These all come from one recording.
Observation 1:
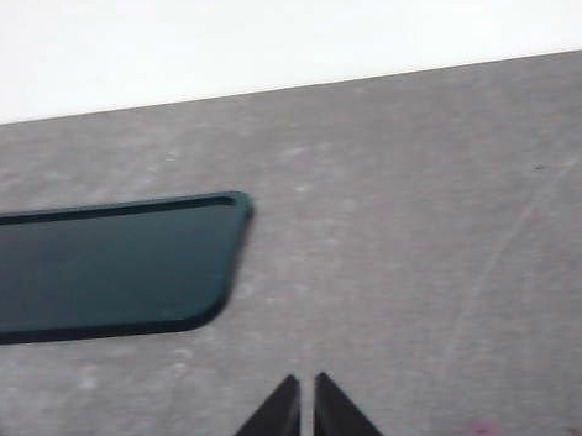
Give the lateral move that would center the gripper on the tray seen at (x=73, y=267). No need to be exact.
Left by 167 millimeters.
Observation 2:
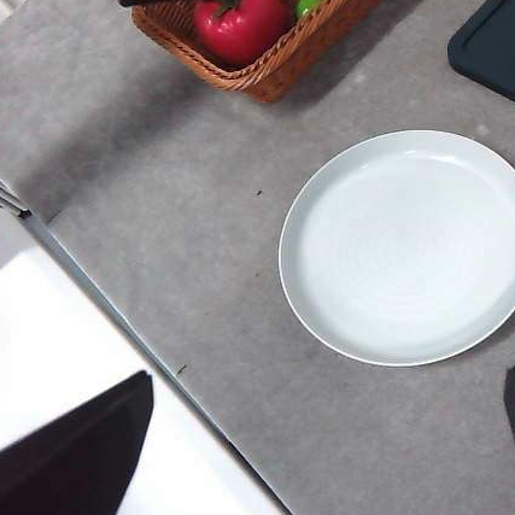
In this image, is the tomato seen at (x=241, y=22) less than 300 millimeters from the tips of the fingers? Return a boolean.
False
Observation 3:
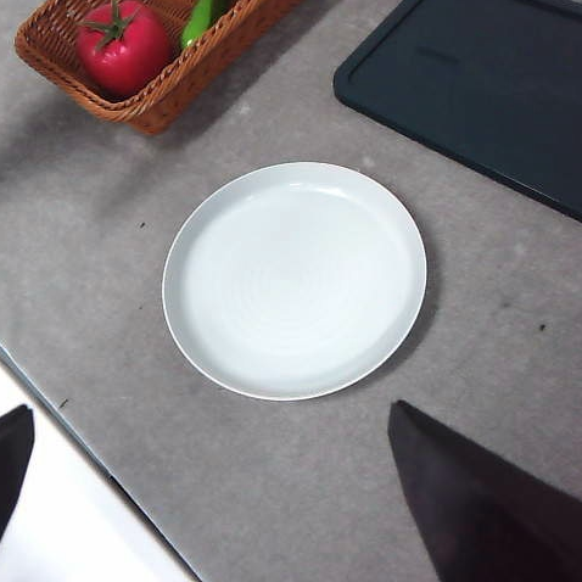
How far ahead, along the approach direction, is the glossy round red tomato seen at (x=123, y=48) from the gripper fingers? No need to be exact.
Approximately 416 millimeters.
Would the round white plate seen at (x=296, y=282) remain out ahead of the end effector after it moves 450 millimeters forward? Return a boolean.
False
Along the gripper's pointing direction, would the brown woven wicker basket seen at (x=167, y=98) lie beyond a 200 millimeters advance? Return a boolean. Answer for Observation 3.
True
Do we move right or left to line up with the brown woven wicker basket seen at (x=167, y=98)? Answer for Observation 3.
Left.
